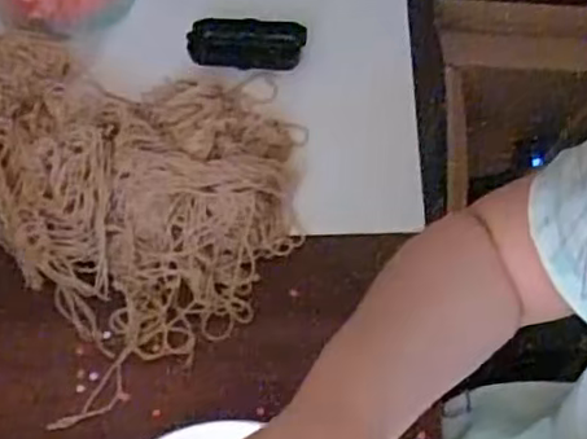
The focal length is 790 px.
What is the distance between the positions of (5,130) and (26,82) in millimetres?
60

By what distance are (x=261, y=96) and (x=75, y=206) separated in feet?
0.692

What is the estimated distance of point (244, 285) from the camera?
612 millimetres

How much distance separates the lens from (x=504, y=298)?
43.4cm

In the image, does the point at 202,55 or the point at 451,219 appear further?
the point at 202,55

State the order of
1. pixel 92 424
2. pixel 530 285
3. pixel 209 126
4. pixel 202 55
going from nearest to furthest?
1. pixel 530 285
2. pixel 92 424
3. pixel 209 126
4. pixel 202 55

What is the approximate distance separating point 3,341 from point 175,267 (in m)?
0.140

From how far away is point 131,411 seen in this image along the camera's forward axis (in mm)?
571

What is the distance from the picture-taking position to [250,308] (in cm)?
60.9

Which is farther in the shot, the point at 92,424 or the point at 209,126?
the point at 209,126

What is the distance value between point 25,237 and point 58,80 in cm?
16.4

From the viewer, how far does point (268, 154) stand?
658mm

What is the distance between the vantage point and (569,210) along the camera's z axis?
0.378 m

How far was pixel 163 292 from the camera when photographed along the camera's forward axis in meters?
0.606

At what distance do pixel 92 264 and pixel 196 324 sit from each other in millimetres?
98

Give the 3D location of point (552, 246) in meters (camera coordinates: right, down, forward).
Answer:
(0.127, 0.013, 0.389)

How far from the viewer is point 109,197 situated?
623 mm

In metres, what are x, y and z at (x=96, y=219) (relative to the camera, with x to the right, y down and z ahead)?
(-0.154, 0.000, 0.623)

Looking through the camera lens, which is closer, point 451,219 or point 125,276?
point 451,219

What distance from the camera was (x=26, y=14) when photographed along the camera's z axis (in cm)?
76.4

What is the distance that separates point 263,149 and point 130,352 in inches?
7.68

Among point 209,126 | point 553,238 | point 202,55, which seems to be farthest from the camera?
point 202,55

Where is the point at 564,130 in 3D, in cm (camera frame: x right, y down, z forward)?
(28.4, -9.4, 82.8)
